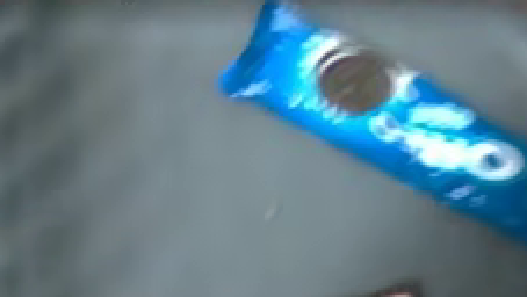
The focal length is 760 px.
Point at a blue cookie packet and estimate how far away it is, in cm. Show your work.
Location: (316, 77)
Endpoints: (382, 168), (426, 80)
Apparent size = √((426 - 382)² + (168 - 80)²) = 98 px
True size ≈ 5.6 cm
Distance from the camera = focal length · true size / apparent size = 760 · 5.6 / 98 = 43.4 cm
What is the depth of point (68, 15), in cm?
38.6
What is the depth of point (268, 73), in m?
0.391
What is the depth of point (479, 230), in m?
0.424
